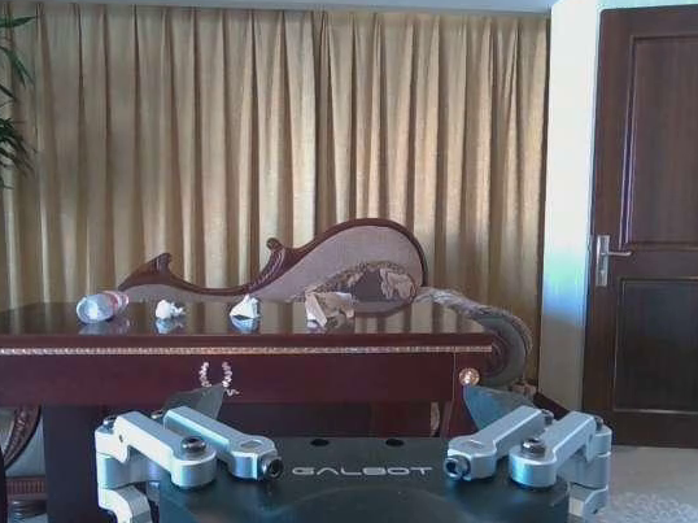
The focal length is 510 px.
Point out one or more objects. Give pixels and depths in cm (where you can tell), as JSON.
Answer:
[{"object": "pale wrapper", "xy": [326, 308], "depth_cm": 122.2}, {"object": "small gold ornament", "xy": [216, 375]}, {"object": "dark wooden door", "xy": [670, 222], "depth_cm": 240.6}, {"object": "carved chaise", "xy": [339, 265], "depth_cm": 260.5}, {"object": "clear plastic bottle", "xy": [100, 305]}]

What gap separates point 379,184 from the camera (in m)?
3.277

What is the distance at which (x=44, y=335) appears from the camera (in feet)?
3.318

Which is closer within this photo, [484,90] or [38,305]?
[38,305]

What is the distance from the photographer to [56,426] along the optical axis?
4.586 feet

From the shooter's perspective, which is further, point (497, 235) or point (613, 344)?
point (497, 235)

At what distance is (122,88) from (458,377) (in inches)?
110.98

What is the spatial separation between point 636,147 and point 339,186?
1.610 m

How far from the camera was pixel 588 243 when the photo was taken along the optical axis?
8.179 feet

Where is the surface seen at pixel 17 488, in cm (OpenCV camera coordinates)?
(-113.7, 78.1, 164.4)

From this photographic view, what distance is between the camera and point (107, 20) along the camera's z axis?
117.35 inches

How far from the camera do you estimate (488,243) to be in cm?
337.4

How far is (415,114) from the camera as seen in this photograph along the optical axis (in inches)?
128.98

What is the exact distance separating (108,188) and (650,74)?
2.939 m

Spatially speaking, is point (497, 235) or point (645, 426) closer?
point (645, 426)

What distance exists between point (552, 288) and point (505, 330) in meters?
1.115

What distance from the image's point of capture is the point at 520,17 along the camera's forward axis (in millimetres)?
3323

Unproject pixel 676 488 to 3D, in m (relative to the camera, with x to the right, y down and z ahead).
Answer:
(1.296, 0.901, 2.044)
